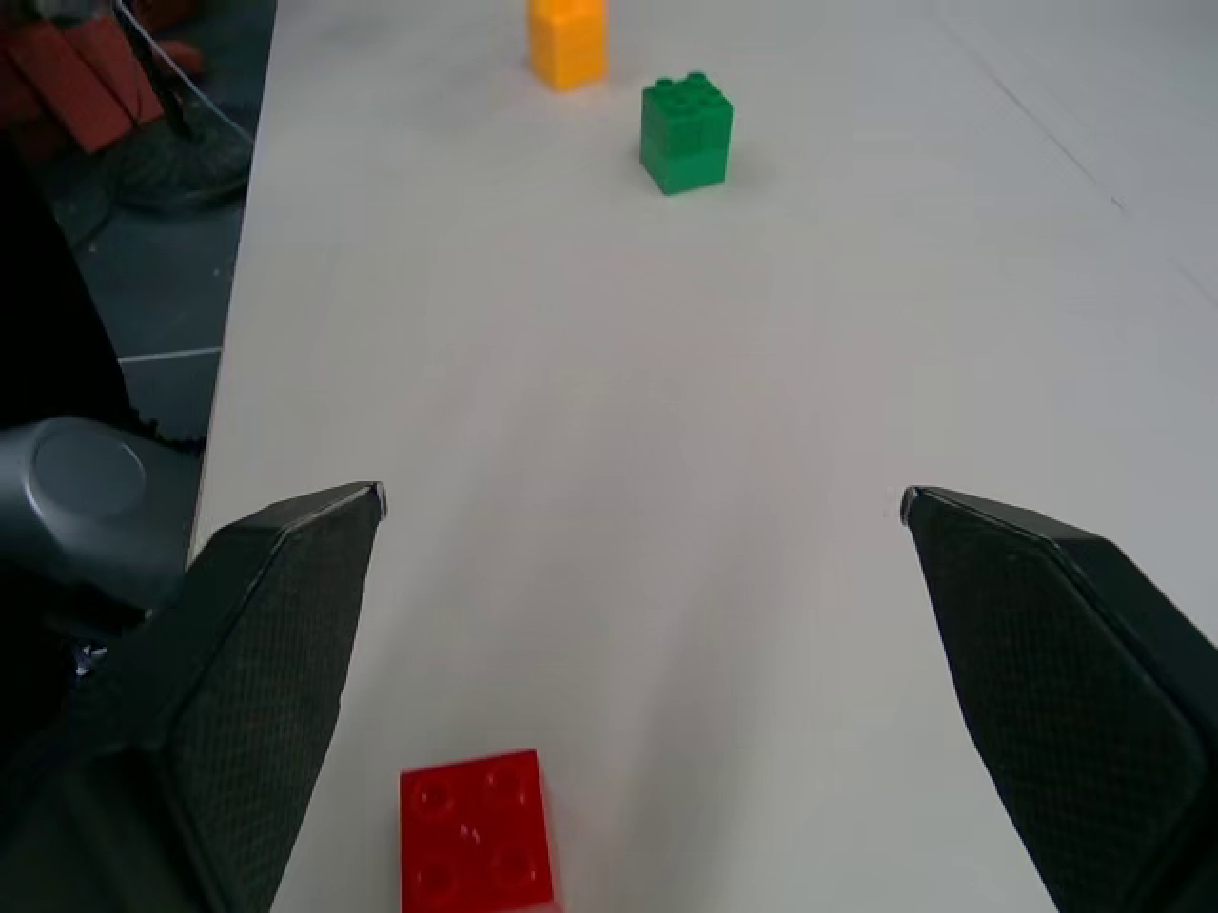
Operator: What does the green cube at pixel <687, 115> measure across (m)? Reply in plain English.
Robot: 0.039 meters
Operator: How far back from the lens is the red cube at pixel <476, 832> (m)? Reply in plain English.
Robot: I'd estimate 0.157 meters.
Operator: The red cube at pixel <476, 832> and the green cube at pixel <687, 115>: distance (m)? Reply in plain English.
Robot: Close to 0.284 meters.
